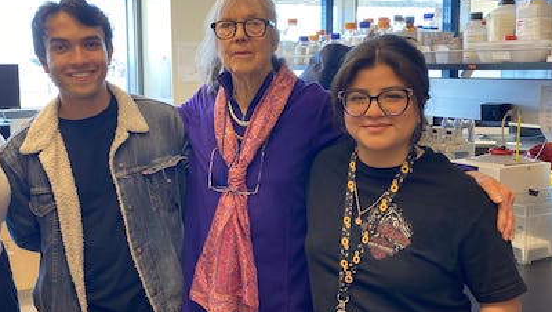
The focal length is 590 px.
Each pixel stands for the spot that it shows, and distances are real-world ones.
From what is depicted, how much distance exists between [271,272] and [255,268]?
0.04m

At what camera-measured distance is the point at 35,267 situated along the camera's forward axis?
11.8 feet

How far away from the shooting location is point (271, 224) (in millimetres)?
1387

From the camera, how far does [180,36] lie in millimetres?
4273

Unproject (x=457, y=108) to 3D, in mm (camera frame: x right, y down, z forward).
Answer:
(757, -201, 2549)

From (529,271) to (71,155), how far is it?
1294 millimetres

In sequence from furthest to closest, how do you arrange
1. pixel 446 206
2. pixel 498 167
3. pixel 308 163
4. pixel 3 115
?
pixel 3 115 > pixel 498 167 > pixel 308 163 > pixel 446 206

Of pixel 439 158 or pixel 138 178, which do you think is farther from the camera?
pixel 138 178

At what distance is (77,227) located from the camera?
4.71ft

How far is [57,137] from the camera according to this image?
145 centimetres

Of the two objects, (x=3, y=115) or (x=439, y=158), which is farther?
(x=3, y=115)

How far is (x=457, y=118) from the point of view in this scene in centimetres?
255

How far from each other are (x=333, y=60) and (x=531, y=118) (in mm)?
789

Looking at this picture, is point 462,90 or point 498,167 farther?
point 462,90

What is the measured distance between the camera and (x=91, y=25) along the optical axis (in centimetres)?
145

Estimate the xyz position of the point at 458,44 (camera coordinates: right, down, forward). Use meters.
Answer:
(0.65, -0.40, 2.17)

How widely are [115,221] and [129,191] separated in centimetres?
8

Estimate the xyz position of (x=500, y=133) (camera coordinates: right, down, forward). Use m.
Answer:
(0.94, -0.10, 2.59)

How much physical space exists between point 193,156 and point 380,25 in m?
1.15

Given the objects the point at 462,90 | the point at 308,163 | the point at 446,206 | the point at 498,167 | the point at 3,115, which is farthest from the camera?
the point at 3,115

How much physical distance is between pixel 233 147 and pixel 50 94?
3.63 m

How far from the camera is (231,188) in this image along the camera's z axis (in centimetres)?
141

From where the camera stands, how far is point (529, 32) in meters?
1.86
